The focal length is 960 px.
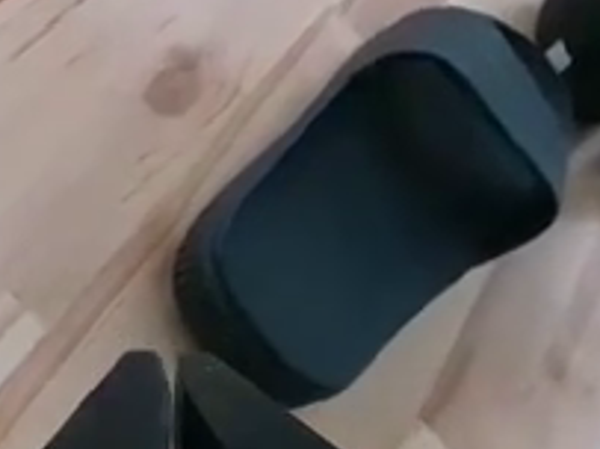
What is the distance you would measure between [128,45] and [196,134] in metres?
0.041

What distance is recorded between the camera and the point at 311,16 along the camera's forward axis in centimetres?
41.9

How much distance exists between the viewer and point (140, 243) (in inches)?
12.85

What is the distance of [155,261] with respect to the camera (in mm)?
328

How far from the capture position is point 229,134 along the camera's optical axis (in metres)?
0.368

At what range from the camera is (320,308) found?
33.0 centimetres

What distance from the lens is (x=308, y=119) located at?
0.361 metres

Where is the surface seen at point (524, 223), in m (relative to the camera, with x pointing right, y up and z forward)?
(0.080, 0.000, 0.379)

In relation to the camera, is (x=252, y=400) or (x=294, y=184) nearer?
(x=252, y=400)

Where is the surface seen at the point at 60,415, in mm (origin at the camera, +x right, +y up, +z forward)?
(-74, -59, 288)

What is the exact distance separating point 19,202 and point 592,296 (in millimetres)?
295

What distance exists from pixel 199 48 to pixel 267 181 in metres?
0.069

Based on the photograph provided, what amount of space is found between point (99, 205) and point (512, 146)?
0.499ft

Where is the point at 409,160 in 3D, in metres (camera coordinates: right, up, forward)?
(0.038, 0.024, 0.374)

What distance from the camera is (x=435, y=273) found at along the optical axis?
14.82 inches

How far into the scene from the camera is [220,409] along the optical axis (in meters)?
0.088

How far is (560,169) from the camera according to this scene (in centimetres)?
38.5

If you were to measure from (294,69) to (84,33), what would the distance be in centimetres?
9.8

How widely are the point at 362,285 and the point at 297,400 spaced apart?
51mm
